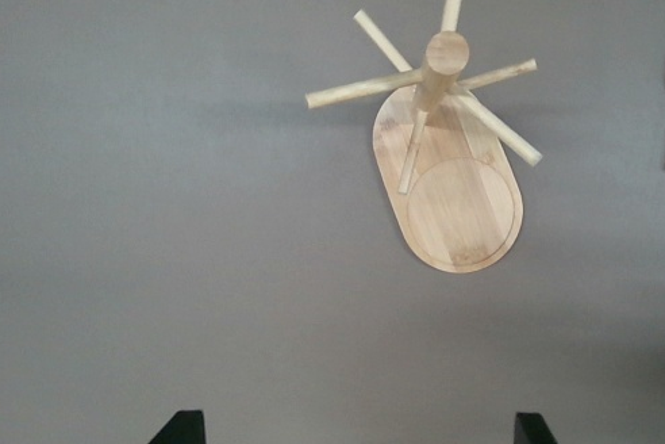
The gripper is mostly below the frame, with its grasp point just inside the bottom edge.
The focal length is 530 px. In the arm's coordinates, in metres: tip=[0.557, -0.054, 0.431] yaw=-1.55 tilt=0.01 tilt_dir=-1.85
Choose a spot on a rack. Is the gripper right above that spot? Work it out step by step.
Rack: at (450, 179)
Spot straight below the gripper: (380, 264)
Error right in the picture ≈ 0.079 m
Error up in the picture ≈ 0.094 m
Picture right, in the arm's axes = (cos(yaw), sin(yaw)) = (cos(-1.55), sin(-1.55)) = (0.021, -1.000)
Picture up, in the arm's axes = (-sin(yaw), cos(yaw)) = (1.000, 0.021)
Move = error right × picture right + error up × picture up = 0.079 × (0.021, -1.000) + 0.094 × (1.000, 0.021) = (0.096, -0.077) m
New position = tip + move = (0.557, -0.054) + (0.096, -0.077) = (0.653, -0.131) m
Length of the move = √(0.096² + (-0.077)²) = 0.123 m
Lined up (within 0.02 m)? 0.123 ≥ 0.02, so no
